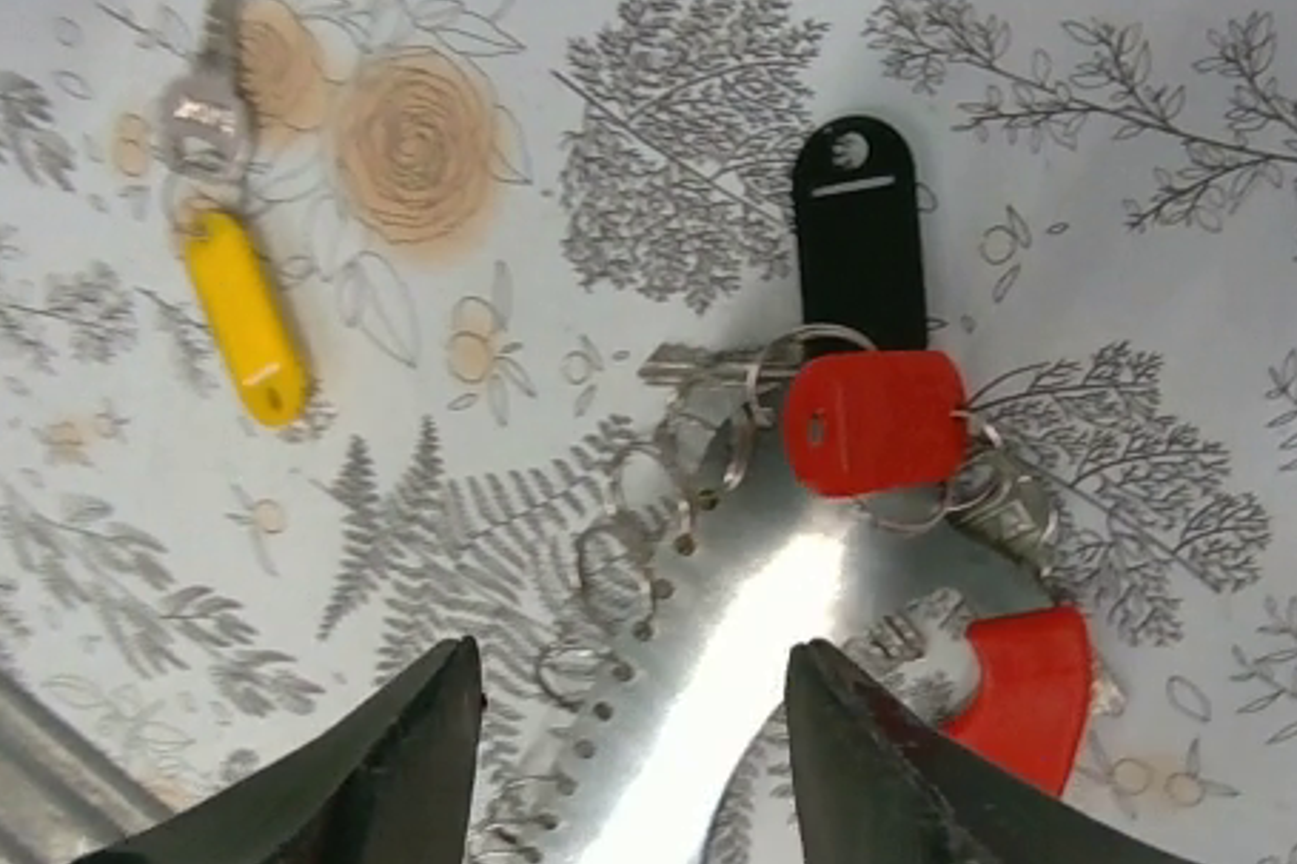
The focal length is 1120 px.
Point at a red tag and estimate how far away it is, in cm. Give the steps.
Location: (873, 423)
Opposite edges: (865, 350), (882, 489)
Size in pixels = √((882 - 865)² + (489 - 350)²) = 140 px
Physical size ≈ 2.2 cm
Distance = focal length × physical size / size in pixels = 1120 × 2.2 / 140 = 17.6 cm
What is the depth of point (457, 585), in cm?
24.4
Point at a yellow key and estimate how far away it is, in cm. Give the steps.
Location: (235, 289)
Opposite edges: (202, 213), (289, 420)
Size in pixels = √((289 - 202)² + (420 - 213)²) = 225 px
Physical size ≈ 4.9 cm
Distance = focal length × physical size / size in pixels = 1120 × 4.9 / 225 = 24.4 cm
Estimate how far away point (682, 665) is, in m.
0.228
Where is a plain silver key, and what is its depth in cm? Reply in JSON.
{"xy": [209, 138], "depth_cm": 24.3}
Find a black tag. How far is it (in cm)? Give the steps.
Location: (853, 169)
Opposite edges: (799, 241), (918, 230)
Size in pixels = √((918 - 799)² + (241 - 230)²) = 120 px
Physical size ≈ 2.1 cm
Distance = focal length × physical size / size in pixels = 1120 × 2.1 / 120 = 19.6 cm
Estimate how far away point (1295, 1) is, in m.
0.168
